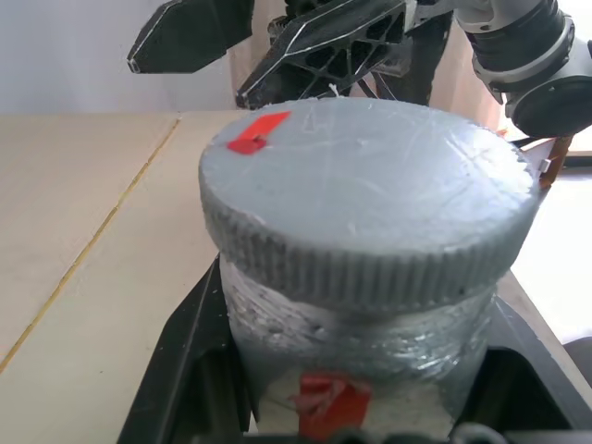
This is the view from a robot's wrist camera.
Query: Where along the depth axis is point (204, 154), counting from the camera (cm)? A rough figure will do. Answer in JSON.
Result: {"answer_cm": 6}
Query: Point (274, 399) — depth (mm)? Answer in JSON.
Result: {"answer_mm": 62}
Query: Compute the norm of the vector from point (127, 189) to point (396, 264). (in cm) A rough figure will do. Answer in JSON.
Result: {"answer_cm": 44}
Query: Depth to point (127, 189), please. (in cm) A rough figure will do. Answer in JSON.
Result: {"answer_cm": 43}
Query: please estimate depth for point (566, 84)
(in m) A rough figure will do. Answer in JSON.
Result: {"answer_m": 0.25}
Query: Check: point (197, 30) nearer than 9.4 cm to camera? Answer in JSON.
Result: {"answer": false}
